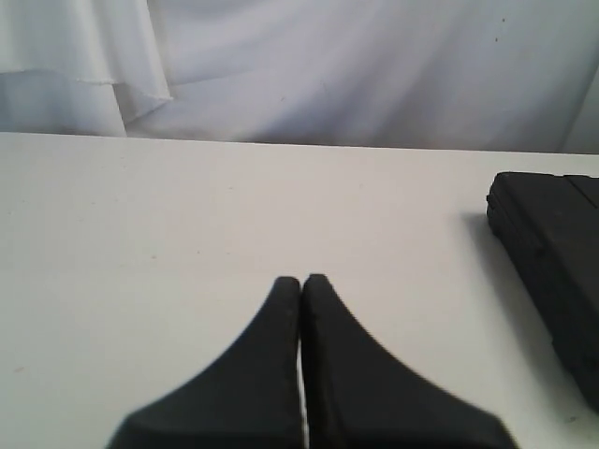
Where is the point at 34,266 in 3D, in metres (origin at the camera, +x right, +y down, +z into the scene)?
(-0.246, 0.058, 0.434)

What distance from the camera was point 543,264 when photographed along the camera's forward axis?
0.38 meters

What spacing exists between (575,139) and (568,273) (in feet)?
1.82

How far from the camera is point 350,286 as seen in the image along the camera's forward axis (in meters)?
0.42

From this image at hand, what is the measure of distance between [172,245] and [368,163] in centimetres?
30.1

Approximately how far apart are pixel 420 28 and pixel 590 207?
1.306 ft

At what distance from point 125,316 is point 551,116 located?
743 mm

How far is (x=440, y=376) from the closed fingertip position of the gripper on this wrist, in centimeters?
25.7

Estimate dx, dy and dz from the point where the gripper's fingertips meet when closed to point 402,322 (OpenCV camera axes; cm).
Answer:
(8.5, 6.6, 26.2)

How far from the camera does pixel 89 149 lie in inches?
25.77

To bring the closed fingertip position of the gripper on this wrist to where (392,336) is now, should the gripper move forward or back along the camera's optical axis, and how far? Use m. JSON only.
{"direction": "forward", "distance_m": 0.248}

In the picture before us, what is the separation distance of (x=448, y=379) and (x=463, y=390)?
0.01 metres

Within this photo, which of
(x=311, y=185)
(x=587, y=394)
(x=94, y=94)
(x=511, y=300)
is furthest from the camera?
(x=94, y=94)

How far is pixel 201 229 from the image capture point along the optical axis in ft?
1.61

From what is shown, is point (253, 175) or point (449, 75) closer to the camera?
point (253, 175)

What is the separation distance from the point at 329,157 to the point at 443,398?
1.957 ft

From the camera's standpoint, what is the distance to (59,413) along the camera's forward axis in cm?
30.6

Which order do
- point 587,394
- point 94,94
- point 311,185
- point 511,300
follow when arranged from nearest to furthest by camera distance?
point 587,394 → point 511,300 → point 311,185 → point 94,94

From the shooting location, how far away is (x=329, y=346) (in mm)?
81

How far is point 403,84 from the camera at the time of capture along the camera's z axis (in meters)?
0.76

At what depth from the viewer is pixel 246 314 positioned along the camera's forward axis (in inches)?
15.17

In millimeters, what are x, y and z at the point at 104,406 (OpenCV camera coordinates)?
(-129, 136, 312)

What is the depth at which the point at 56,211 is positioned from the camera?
51.5 centimetres

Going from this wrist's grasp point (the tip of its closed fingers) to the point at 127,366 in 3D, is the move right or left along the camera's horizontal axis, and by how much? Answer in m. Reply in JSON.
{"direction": "left", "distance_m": 0.126}

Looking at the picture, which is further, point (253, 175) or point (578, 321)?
point (253, 175)

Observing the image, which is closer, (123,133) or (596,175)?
(596,175)

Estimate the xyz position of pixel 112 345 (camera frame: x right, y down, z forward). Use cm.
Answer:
(-14.2, 10.9, 35.6)
